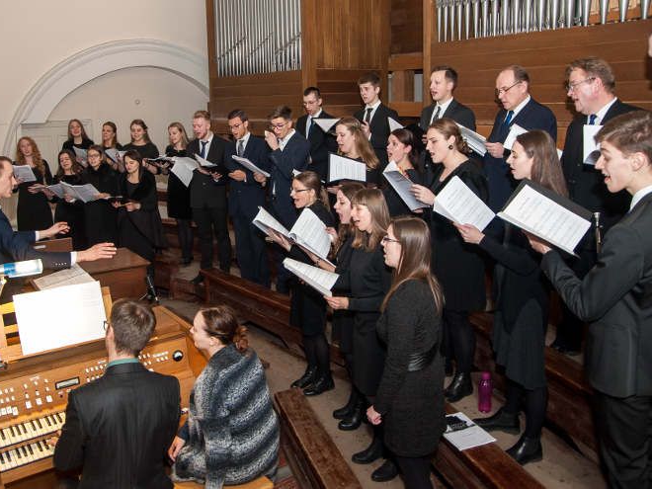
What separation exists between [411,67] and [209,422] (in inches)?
213

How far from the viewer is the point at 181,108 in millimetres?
9832

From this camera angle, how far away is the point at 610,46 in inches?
174

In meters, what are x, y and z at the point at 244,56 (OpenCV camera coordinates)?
(-1.03, -2.37, 8.23)

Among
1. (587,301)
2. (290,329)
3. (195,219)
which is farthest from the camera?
(195,219)

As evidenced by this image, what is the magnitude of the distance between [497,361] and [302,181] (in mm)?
1631

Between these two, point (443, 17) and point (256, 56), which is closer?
point (443, 17)

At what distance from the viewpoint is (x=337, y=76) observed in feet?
23.3

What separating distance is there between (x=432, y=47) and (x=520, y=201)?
3667 millimetres

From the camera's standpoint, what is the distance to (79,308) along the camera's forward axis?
10.2 ft

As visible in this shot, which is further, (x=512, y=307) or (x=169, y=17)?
(x=169, y=17)

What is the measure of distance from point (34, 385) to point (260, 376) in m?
1.13

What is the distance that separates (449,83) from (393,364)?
2895 mm

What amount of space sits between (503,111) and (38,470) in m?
3.53

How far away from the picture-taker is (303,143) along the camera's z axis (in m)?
5.35

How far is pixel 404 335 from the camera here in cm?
264

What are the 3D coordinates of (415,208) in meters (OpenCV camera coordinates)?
(0.55, -0.22, 4.03)

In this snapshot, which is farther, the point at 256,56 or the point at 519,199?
the point at 256,56

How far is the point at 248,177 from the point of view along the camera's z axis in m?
5.74

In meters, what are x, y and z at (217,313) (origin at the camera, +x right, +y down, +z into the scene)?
(-0.45, 0.29, 2.71)

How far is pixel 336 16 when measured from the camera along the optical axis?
7.03m

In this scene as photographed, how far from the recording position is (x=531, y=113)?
168 inches

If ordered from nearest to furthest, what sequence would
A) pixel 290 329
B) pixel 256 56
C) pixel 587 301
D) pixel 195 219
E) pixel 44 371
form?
pixel 587 301
pixel 44 371
pixel 290 329
pixel 195 219
pixel 256 56
